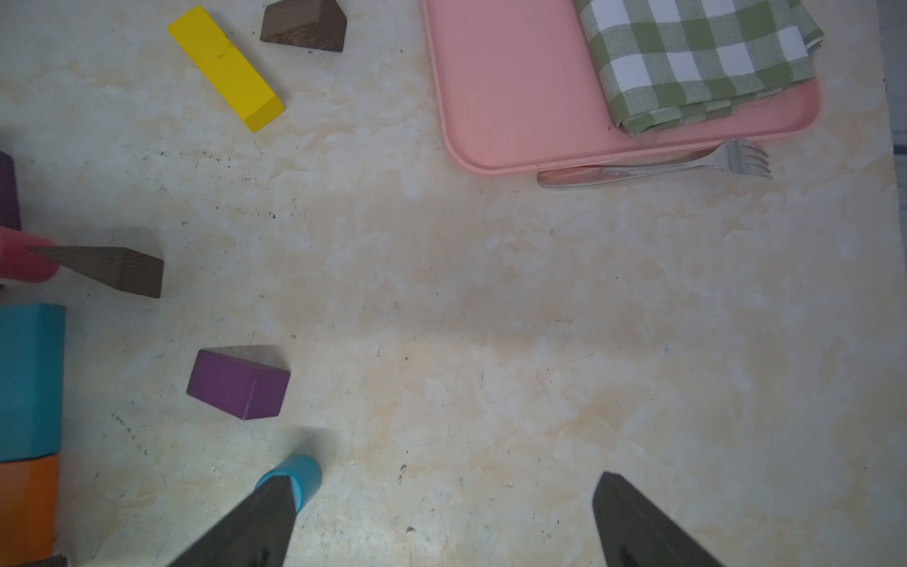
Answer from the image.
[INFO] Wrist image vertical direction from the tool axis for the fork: up
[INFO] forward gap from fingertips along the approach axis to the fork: 20.3cm
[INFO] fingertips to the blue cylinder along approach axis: 7.1cm
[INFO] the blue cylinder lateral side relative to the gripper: left
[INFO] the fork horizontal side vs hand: right
